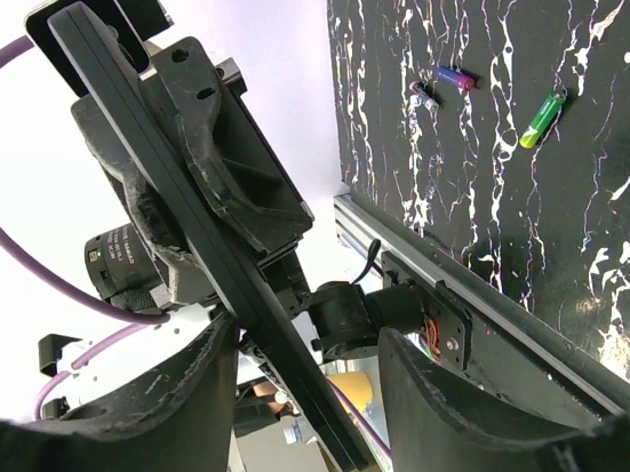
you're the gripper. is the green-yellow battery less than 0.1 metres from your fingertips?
No

